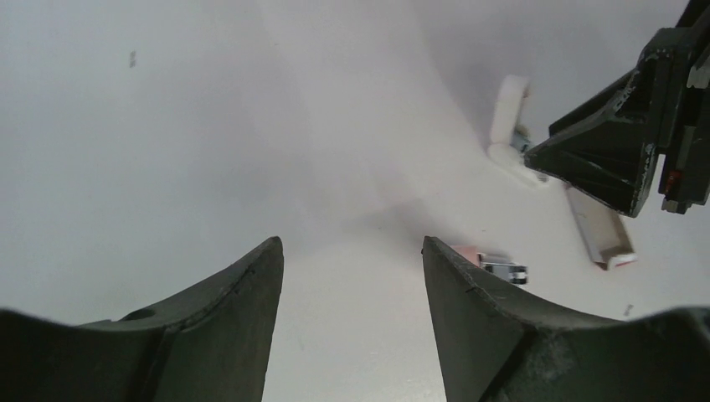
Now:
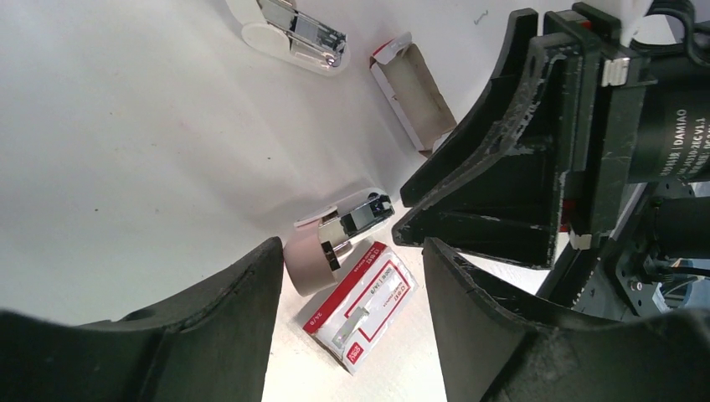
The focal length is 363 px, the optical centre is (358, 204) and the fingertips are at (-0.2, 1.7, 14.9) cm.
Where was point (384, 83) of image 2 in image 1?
[577, 202]
